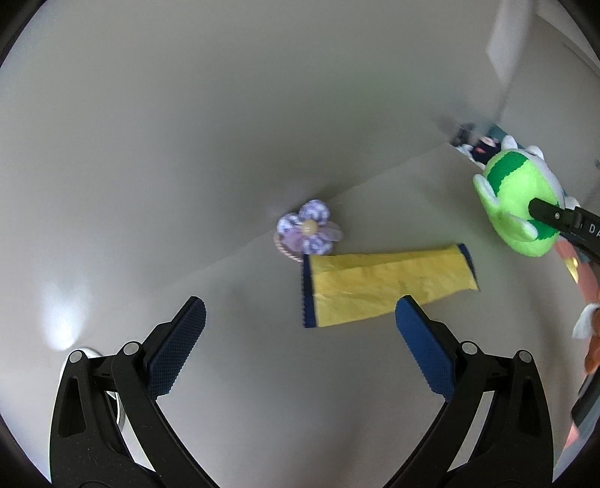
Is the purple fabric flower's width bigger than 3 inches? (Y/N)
N
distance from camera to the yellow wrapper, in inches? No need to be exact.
Looks like 6 inches.
